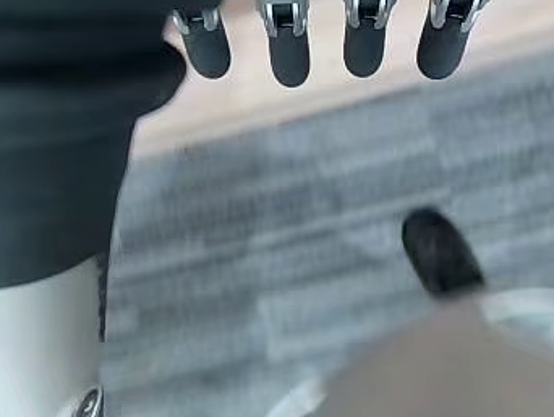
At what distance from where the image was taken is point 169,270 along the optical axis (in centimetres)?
60.9

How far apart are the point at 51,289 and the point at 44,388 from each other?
25 mm

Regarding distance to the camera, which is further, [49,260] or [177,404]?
[177,404]

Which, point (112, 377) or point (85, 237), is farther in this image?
point (112, 377)

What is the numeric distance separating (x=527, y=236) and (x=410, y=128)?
0.178 metres

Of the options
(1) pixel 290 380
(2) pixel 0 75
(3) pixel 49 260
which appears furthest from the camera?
(1) pixel 290 380

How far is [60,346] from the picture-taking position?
0.303 feet

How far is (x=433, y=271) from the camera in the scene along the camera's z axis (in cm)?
57.0

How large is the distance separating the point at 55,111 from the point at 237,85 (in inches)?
20.65

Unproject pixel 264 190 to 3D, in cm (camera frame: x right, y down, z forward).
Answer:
(-1.4, -2.2, 61.1)

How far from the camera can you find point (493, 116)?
59.8cm

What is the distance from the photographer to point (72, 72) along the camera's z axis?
0.197 feet

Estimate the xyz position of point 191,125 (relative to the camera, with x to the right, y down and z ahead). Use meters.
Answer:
(-0.097, -0.096, 0.578)

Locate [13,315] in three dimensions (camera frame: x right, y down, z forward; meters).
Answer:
(-0.042, 0.017, 0.081)

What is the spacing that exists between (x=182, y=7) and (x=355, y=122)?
0.558m

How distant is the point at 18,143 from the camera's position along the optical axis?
0.199 ft

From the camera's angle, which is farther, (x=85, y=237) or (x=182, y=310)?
(x=182, y=310)

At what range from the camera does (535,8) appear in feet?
1.795

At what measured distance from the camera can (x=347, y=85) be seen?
1.887ft

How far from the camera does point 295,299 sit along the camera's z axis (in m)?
0.596

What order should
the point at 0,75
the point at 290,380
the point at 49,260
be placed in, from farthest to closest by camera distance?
the point at 290,380 > the point at 49,260 > the point at 0,75

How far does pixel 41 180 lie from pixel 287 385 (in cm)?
56.2

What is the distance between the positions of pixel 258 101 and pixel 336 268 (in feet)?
0.699
